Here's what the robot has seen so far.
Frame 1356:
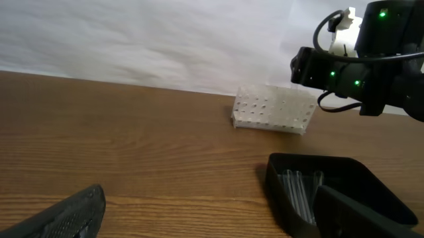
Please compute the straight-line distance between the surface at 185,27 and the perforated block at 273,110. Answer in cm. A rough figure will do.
31

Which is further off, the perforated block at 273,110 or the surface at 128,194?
perforated block at 273,110

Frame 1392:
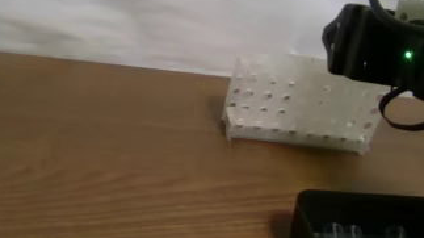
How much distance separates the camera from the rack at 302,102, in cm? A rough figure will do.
50

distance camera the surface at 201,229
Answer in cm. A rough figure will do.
37

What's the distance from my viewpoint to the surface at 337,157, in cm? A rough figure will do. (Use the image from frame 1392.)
53

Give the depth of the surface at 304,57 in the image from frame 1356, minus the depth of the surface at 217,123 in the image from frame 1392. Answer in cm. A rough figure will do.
-17

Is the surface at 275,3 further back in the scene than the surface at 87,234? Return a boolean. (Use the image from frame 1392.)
true

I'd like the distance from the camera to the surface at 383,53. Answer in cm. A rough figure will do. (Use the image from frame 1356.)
27

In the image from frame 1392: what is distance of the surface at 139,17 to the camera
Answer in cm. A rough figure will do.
60

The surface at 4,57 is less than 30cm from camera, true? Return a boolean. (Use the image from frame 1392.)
false

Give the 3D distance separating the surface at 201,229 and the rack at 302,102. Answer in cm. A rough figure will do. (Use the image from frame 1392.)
21

